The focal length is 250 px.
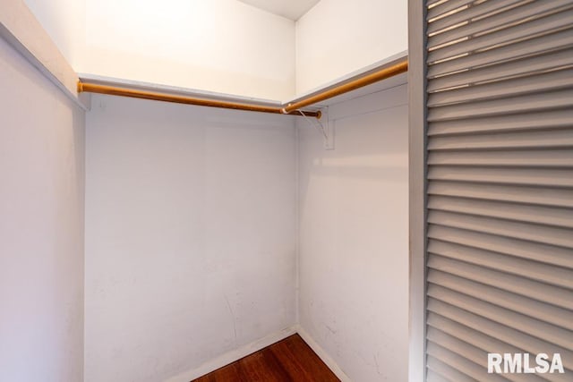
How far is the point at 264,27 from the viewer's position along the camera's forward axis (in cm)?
197

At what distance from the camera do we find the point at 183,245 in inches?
68.9

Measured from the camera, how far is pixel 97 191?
147 centimetres

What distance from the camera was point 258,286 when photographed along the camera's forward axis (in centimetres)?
205

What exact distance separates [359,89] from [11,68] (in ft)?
4.19

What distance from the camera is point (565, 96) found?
0.45m

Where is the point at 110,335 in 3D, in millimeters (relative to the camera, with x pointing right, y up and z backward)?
(-1060, -874, -1534)

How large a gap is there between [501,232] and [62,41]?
1.70 metres

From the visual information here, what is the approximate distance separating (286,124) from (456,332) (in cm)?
178

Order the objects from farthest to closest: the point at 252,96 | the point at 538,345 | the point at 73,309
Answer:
the point at 252,96 → the point at 73,309 → the point at 538,345

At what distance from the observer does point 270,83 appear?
2.01 metres

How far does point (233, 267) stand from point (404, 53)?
170 cm

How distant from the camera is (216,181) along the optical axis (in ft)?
6.06

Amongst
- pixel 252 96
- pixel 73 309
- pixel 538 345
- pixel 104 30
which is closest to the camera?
pixel 538 345

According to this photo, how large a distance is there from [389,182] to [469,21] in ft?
3.03

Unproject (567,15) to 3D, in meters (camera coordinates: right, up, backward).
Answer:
(0.48, 0.30, -0.44)

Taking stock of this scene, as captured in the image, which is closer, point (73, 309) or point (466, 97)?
point (466, 97)

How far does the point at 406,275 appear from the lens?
1.33 meters

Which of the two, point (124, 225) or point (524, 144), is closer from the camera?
point (524, 144)

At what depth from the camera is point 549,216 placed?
1.55 ft

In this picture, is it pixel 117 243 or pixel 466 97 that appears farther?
pixel 117 243

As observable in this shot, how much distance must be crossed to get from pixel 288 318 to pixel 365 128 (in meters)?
1.69

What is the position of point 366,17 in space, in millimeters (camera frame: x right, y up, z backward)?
(463, 1004, -1472)
